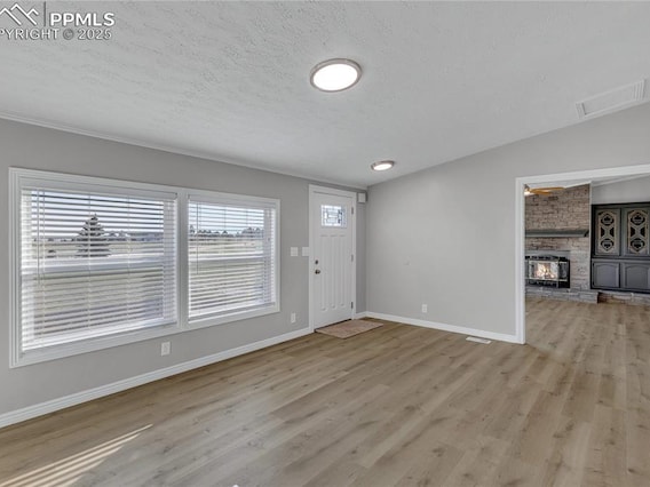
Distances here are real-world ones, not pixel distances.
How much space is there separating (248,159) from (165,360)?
2370mm

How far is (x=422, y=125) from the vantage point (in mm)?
3557

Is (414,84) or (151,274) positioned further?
(151,274)

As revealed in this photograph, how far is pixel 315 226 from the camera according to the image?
16.8 ft

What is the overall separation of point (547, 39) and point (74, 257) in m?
4.05

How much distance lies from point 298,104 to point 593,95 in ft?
9.72

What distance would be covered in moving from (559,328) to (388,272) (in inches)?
109

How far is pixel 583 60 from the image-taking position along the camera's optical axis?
8.61ft

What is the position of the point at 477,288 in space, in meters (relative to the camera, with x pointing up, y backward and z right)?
(-0.65, -4.74, 2.20)

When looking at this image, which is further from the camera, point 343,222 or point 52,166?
point 343,222

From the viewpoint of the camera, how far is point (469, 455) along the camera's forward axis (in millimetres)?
2129

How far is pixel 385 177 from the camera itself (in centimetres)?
549

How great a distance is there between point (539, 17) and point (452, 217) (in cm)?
314

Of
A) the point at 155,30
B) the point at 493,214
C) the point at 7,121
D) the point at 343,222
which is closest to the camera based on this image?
the point at 155,30

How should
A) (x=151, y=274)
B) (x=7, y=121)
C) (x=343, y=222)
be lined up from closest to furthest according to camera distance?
(x=7, y=121)
(x=151, y=274)
(x=343, y=222)

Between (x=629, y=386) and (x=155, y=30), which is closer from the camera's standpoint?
(x=155, y=30)

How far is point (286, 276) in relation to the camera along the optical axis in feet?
15.4

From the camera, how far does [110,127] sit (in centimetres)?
292

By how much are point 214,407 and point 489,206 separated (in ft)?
13.7

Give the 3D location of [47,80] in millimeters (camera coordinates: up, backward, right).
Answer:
(1043, -2219, -1769)

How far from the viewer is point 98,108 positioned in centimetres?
259

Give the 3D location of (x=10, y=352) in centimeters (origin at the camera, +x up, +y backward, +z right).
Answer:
(-82, -263, -236)

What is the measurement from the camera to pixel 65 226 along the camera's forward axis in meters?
2.88
